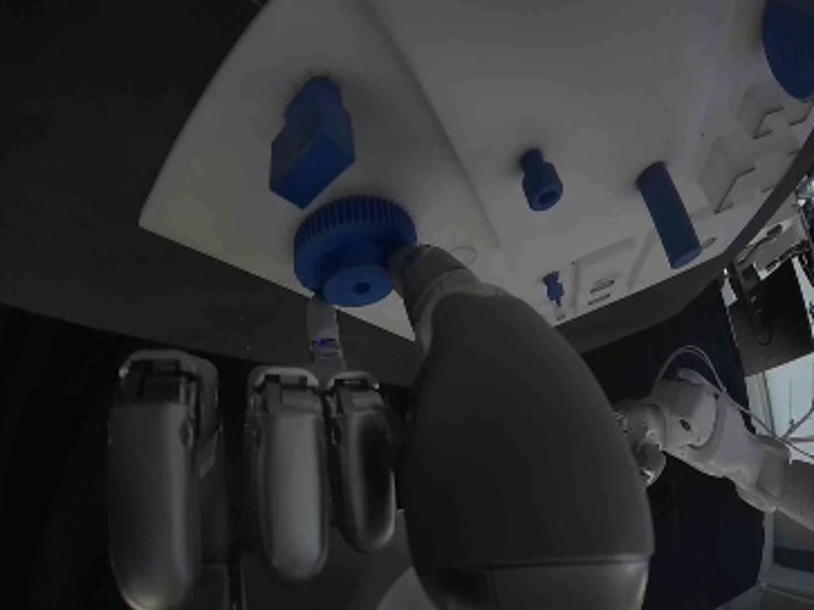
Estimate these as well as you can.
<question>Measure the wheel located at (355, 245) to the blue block located at (310, 142), straight line.</question>
<answer>6cm</answer>
<question>In this image, which is closer: the wheel located at (355, 245) or the blue block located at (310, 142)?</question>
<answer>The blue block</answer>
<question>Before the grasp: does the blue block located at (310, 142) fit within a 5cm grip aperture? Return a boolean.</question>
<answer>True</answer>
